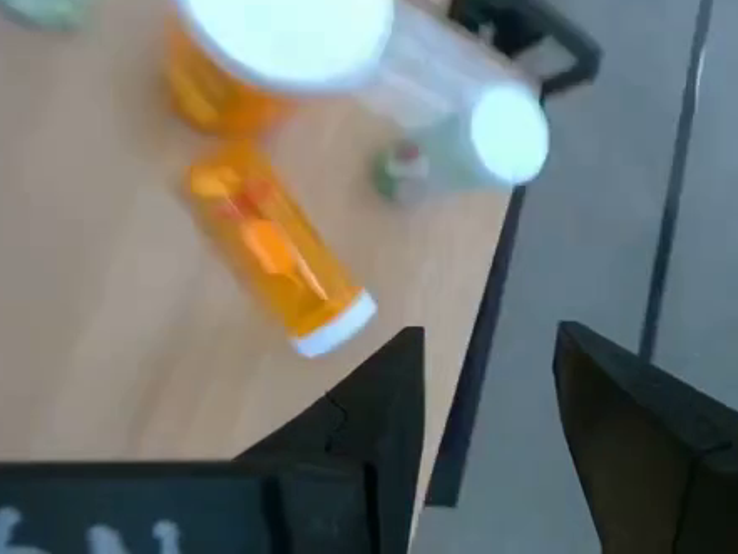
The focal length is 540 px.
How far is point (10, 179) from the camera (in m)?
0.130
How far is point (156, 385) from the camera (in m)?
0.146
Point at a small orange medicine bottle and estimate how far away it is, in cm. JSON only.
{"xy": [255, 221], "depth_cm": 15.7}
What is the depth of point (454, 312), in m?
0.199
